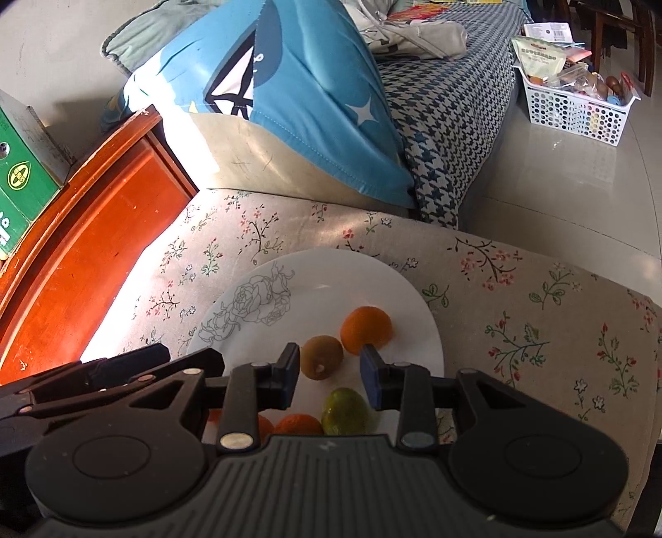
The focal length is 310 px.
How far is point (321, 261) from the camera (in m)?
0.25
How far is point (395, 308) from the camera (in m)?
0.20
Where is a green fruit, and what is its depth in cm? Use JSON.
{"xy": [346, 412], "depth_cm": 15.9}
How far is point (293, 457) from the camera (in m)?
0.05
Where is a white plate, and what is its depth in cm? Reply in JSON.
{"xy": [331, 282], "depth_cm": 23.6}
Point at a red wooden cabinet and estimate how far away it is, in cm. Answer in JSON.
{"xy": [91, 248], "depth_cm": 32.5}
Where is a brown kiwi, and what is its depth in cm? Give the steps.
Position in the image: (322, 357)
Edges: (321, 335), (322, 380)
Size in the image = sqrt((322 - 321)^2 + (380 - 335)^2) = 45 px
Physical size ≈ 2.9 cm
Distance = focal length * physical size / size in the image = 310 * 2.9 / 45 = 20.0 cm
